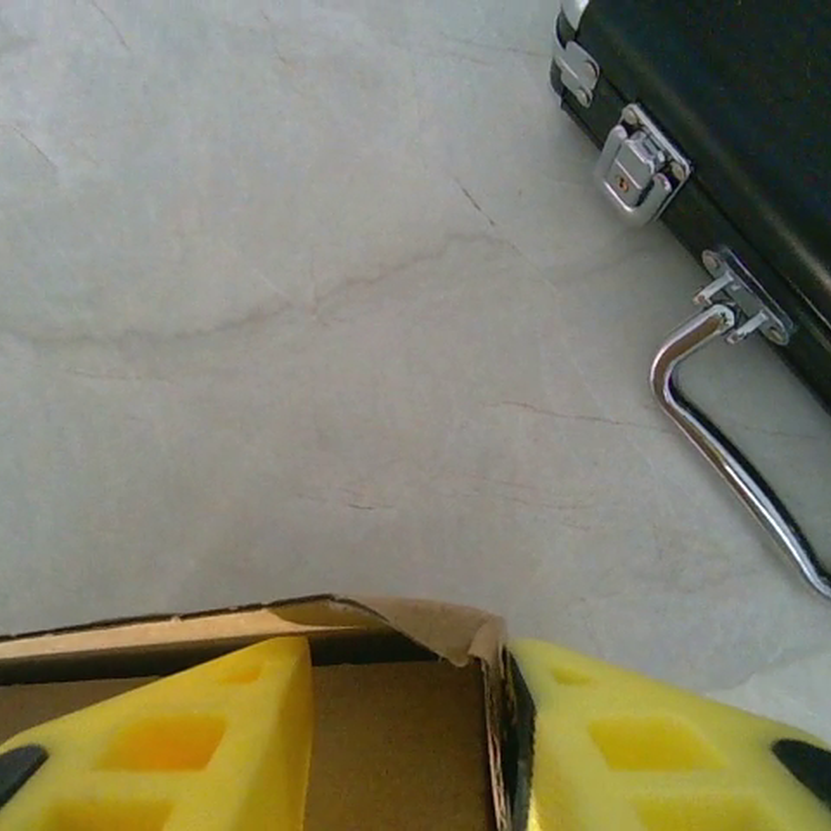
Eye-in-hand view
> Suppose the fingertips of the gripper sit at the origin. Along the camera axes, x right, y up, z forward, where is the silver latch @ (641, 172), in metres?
[0.069, 0.105, 0.101]
